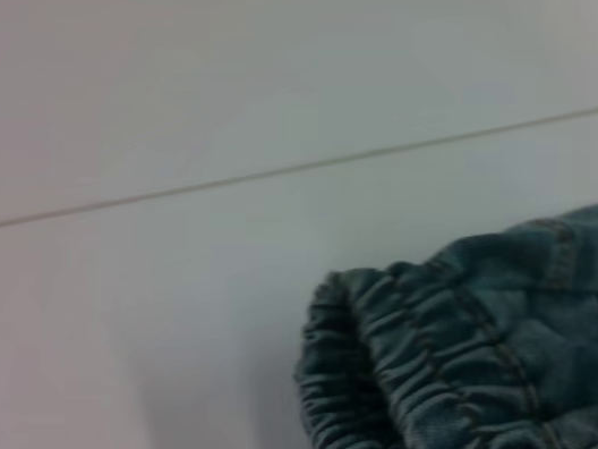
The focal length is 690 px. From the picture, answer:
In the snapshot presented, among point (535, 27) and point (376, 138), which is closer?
point (376, 138)

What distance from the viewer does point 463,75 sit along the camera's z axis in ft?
1.43

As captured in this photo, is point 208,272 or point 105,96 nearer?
point 208,272

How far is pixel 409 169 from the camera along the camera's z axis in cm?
36.9

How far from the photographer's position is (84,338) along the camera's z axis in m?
0.28

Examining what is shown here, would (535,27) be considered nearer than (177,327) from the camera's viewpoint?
No

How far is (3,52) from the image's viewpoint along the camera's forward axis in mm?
419

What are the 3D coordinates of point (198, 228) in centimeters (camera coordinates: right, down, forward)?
(-4.8, 0.2, 32.8)

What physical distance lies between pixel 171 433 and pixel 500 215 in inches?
7.58

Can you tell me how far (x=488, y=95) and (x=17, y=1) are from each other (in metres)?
0.31

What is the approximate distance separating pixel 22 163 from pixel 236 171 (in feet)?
0.35

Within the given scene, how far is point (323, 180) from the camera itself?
35.8cm

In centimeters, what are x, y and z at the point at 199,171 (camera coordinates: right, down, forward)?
(-5.1, -2.7, 35.7)

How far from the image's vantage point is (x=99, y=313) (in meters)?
0.29

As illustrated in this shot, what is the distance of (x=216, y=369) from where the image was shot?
27.4cm

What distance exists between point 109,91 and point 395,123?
0.543 feet

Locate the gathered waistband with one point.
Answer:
[408, 390]

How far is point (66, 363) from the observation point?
0.893ft
